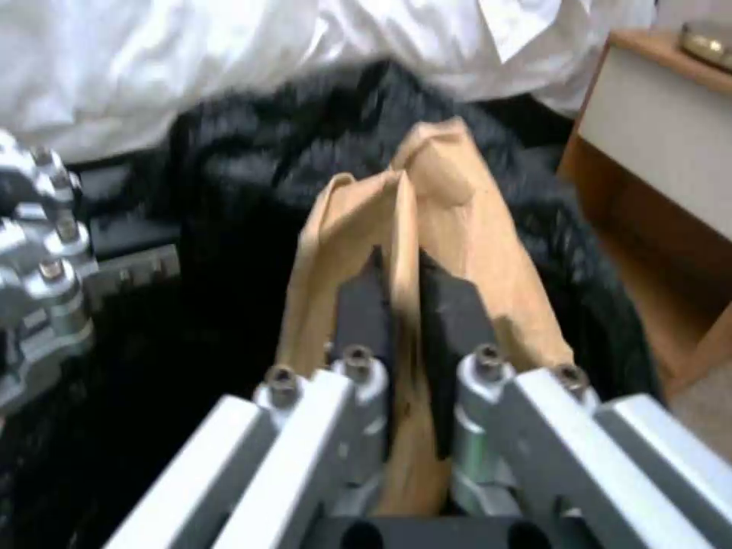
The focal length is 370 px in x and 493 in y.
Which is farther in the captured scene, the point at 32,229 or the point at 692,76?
the point at 692,76

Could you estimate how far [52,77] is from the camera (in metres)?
0.398

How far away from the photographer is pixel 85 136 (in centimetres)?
44.0

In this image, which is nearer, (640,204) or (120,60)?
(120,60)

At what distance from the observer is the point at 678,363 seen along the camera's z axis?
73.6 cm

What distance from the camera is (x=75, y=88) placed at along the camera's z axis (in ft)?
1.347

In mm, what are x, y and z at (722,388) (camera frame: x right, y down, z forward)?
(791, 188, 813)

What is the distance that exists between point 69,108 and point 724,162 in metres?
0.959

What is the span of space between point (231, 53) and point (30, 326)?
42.4 cm

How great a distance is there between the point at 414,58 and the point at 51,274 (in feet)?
1.884

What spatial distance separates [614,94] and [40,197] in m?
0.915

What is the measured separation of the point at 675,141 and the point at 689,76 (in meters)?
0.082

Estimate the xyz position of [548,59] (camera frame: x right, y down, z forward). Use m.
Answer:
(0.344, -0.306, 0.691)

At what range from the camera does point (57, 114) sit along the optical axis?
1.360ft

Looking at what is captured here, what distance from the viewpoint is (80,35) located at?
39.5cm

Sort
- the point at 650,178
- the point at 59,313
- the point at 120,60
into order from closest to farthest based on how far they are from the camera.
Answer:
the point at 59,313 → the point at 120,60 → the point at 650,178

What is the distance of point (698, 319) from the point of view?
80.2cm

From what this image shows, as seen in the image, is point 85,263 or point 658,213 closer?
point 85,263

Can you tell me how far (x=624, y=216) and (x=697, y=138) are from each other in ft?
1.414

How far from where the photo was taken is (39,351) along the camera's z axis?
115 millimetres

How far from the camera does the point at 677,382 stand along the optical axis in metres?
0.741

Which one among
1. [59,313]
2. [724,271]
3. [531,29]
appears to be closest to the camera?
[59,313]

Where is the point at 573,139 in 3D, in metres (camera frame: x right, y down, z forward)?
(0.478, -0.235, 0.845)
